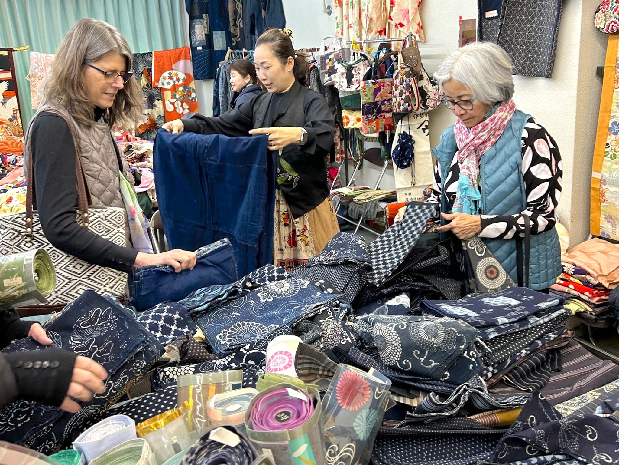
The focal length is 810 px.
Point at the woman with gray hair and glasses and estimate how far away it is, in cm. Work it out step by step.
Location: (90, 118)
Opposite edges: (79, 21), (98, 263)
Apparent size = √((98 - 79)² + (263 - 21)²) = 243 px
True size ≈ 61.8 cm
Distance = focal length × true size / apparent size = 810 × 61.8 / 243 = 206.0 cm
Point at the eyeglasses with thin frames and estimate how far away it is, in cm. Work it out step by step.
Location: (112, 74)
Opposite edges: (84, 63), (131, 78)
Apparent size = √((131 - 84)² + (78 - 63)²) = 49 px
True size ≈ 12.8 cm
Distance = focal length × true size / apparent size = 810 × 12.8 / 49 = 211.6 cm
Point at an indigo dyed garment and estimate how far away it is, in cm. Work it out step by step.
Location: (217, 194)
Opposite edges: (161, 130), (270, 261)
Apparent size = √((270 - 161)² + (261 - 130)²) = 170 px
True size ≈ 50.1 cm
Distance = focal length × true size / apparent size = 810 × 50.1 / 170 = 238.7 cm
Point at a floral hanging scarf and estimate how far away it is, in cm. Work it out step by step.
Location: (474, 153)
Opposite edges: (456, 210), (503, 102)
Apparent size = √((503 - 456)² + (210 - 102)²) = 118 px
True size ≈ 33.3 cm
Distance = focal length × true size / apparent size = 810 × 33.3 / 118 = 228.6 cm
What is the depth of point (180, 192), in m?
2.439
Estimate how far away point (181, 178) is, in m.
2.423
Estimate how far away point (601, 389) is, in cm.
170.8
